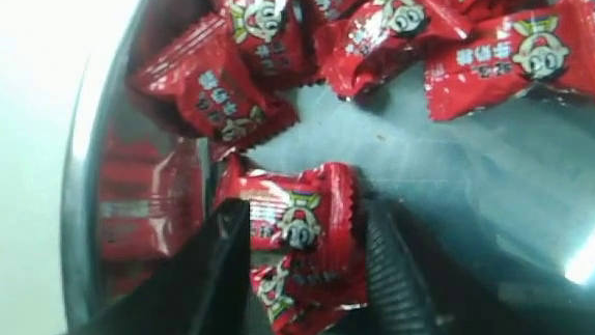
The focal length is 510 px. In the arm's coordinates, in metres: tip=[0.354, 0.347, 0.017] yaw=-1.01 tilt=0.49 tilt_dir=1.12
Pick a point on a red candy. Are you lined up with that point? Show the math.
Red candy: at (294, 208)
Spot straight below the gripper: (325, 223)
Offset right in the picture ≈ -0.009 m
Offset up in the picture ≈ 0.003 m
Picture right, in the arm's axes = (cos(yaw), sin(yaw)) = (cos(-1.01), sin(-1.01)) = (0.532, -0.847)
Picture up, in the arm's axes = (-sin(yaw), cos(yaw)) = (0.847, 0.532)
Move = offset right * picture right + offset up * picture up = -0.009 * (0.532, -0.847) + 0.003 * (0.847, 0.532) = (-0.002, 0.009) m
New position = tip + move = (0.354, 0.347) + (-0.002, 0.009) = (0.352, 0.356) m
Length of the move = sqrt((-0.002)^2 + 0.009^2) = 0.009 m
Lined up (within 0.02 m)? 0.009 < 0.02, so yes
